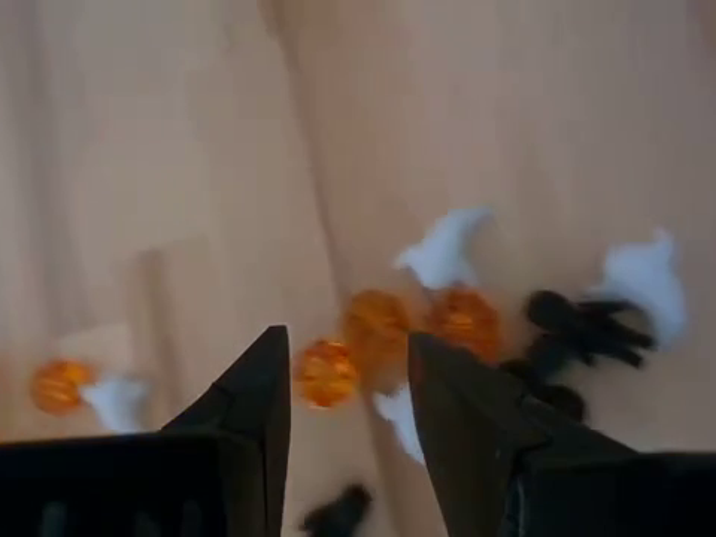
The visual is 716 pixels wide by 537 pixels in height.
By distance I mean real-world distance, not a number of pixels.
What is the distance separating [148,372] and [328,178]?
0.353 ft

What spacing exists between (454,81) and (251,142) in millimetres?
77

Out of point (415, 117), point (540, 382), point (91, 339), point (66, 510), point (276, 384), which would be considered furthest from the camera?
point (91, 339)

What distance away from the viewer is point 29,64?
216mm

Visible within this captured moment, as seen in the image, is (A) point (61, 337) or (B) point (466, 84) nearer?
(B) point (466, 84)

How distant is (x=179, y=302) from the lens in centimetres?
19.0

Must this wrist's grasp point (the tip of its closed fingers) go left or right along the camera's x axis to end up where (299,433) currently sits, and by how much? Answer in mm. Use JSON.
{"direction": "left", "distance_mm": 26}

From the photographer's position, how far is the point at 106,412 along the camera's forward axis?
0.604 ft

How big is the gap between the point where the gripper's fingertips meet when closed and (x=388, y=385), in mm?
57

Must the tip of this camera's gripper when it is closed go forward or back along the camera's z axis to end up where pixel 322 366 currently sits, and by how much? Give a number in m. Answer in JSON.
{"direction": "forward", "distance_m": 0.052}

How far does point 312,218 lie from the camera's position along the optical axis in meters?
0.176

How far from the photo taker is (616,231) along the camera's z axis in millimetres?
150

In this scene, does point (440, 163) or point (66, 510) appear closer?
point (66, 510)

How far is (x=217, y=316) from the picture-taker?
185 mm

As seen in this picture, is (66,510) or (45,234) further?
(45,234)

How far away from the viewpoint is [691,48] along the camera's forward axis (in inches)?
5.78

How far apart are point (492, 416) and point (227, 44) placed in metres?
0.176

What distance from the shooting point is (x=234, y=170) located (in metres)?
0.185

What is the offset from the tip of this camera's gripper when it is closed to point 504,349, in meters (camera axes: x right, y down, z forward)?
(0.043, 0.006, 0.047)

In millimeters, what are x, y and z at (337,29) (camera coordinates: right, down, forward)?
(-8, -87, 176)

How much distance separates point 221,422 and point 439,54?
5.78 inches

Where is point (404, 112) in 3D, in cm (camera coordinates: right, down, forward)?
(1.6, -5.4, 16.9)

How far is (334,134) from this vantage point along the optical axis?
0.175 metres

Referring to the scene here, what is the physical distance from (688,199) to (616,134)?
28 millimetres

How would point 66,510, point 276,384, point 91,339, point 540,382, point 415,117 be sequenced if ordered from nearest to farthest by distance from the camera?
point 66,510 → point 276,384 → point 540,382 → point 415,117 → point 91,339

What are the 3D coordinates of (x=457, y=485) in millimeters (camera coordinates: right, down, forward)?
(16, 36, 81)

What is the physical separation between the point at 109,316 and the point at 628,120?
20.4cm
